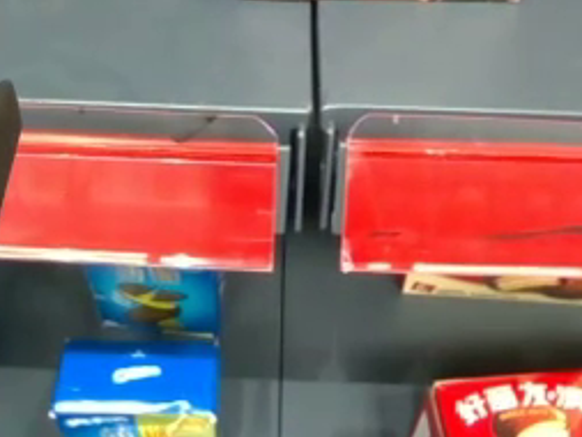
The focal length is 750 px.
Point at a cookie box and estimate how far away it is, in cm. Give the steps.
Position in the image: (132, 412)
Endpoints: (51, 411), (215, 411)
Apparent span = 215 - 51 = 164 px
Real span ~ 10.0 cm
Depth = focal length * real span / apparent span = 750 * 10.0 / 164 = 45.7 cm
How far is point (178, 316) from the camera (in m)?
0.578
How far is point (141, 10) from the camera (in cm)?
24.7
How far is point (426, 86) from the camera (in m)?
0.226
